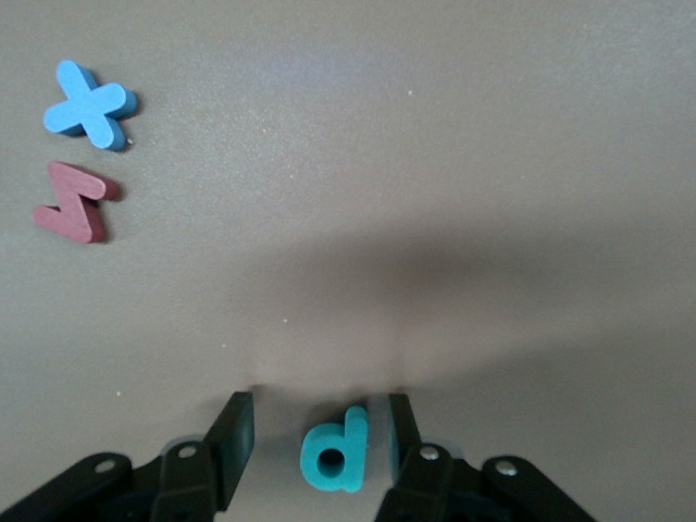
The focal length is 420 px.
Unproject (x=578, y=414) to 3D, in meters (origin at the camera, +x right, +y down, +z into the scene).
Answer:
(0.088, 0.059, 0.161)

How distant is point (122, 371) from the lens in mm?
163

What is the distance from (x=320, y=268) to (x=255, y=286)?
25mm

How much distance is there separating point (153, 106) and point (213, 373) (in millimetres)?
101

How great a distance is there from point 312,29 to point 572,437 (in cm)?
18.0

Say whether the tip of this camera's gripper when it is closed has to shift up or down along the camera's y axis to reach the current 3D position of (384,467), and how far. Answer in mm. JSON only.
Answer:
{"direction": "down", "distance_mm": 22}

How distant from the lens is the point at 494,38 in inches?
5.59

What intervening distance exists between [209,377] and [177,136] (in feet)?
0.298

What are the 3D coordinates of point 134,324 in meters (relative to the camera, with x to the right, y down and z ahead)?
(-0.083, 0.024, 0.160)

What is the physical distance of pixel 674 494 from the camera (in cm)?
16.5

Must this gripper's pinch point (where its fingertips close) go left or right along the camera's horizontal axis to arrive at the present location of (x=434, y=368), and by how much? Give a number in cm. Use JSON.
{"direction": "right", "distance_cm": 4.3}

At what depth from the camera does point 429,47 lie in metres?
0.143

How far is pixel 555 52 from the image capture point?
14.2 centimetres

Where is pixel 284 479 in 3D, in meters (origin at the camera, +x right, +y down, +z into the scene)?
(-0.027, 0.087, 0.168)

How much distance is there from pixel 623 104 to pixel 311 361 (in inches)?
5.67

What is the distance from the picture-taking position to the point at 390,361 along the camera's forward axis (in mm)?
160

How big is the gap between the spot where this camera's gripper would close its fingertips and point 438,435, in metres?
0.046

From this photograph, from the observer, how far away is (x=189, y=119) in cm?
14.8

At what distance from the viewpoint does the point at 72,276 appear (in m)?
0.158

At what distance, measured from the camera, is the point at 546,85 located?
0.144 m

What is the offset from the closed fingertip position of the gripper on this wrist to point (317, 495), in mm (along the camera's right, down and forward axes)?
(-3, 34, 5)

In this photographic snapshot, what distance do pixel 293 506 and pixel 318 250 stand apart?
105 mm
